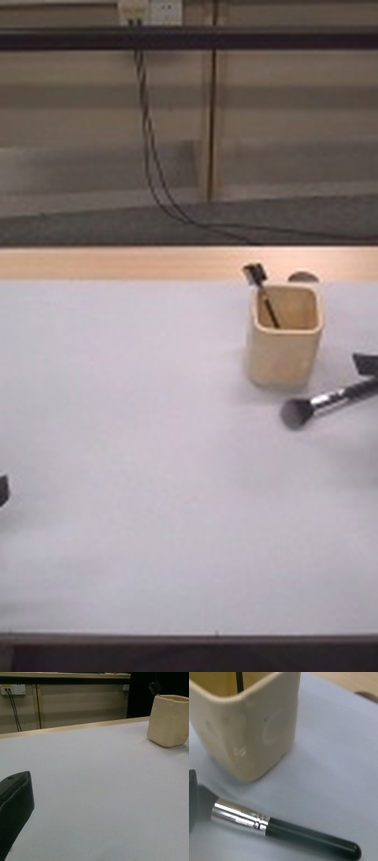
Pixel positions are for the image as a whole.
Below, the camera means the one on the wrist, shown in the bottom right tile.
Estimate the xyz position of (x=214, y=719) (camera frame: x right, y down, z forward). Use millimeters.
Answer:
(-47, -32, 140)

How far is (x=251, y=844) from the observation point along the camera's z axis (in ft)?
0.602

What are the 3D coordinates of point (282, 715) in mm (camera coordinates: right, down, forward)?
(-1, -42, 172)

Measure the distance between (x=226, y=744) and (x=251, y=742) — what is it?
0.75 inches

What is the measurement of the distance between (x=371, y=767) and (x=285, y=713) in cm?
11.6

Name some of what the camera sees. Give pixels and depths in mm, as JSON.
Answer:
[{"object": "cup", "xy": [238, 715], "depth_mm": 135}, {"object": "brush", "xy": [282, 829], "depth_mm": 176}]

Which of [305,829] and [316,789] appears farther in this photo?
[316,789]

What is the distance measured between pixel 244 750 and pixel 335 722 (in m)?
0.141

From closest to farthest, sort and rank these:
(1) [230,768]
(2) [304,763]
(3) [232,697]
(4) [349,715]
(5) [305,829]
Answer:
1. (3) [232,697]
2. (5) [305,829]
3. (1) [230,768]
4. (2) [304,763]
5. (4) [349,715]

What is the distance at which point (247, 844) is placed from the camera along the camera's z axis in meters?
0.184

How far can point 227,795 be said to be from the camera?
208 mm

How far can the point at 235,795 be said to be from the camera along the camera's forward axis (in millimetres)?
208

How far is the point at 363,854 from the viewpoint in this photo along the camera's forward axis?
17.9 centimetres

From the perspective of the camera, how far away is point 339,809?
0.201 meters

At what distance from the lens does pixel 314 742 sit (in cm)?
24.5

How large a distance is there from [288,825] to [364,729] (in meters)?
0.155

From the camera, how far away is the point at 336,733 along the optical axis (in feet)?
0.828

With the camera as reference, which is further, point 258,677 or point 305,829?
point 258,677
